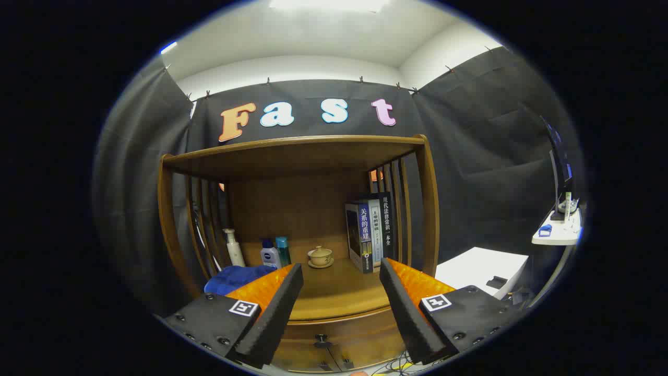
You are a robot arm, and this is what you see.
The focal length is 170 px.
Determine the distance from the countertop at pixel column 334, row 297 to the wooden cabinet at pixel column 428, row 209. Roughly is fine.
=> 14 in
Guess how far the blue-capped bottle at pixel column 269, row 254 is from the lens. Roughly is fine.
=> 20 in
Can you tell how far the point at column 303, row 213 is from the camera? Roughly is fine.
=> 24 in
